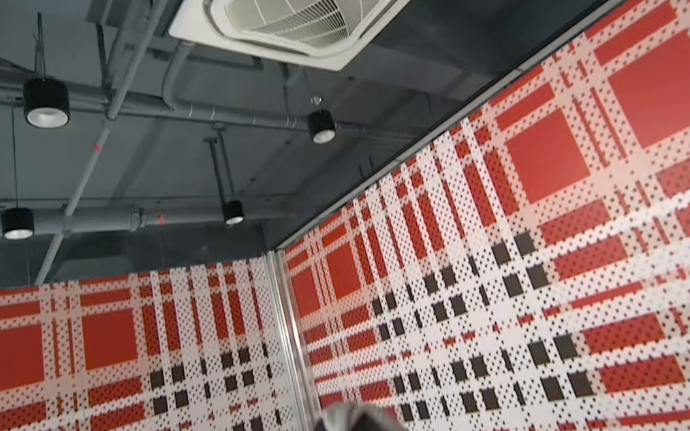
Depth estimate for the spot at pixel (442, 342), please.
a) 22.9 in
b) 48.9 in
c) 10.7 in
d) 104.3 in

a

Let me know the depth of the spot at pixel (297, 274).
a) 32.7 in
b) 53.1 in

a

How far away from the viewer does the spot at pixel (605, 375) sit?
a) 31.0 in
b) 9.6 in
c) 17.2 in
d) 5.3 in

c

How much depth separates the spot at pixel (540, 272) from the spot at pixel (1, 359)?
a) 11.4 in
b) 6.9 in
c) 4.2 in
d) 2.6 in

c

So how far away from us is the spot at pixel (363, 381) in this picture?
a) 53.3 in
b) 27.6 in

b

Estimate how far the spot at pixel (605, 375) lies from the spot at pixel (552, 70) in the physical scene.
a) 11.0 in
b) 45.7 in
c) 93.1 in
d) 22.5 in

a

Estimate the camera's range to the spot at pixel (552, 70).
a) 36.3 in
b) 17.9 in
c) 8.9 in

b

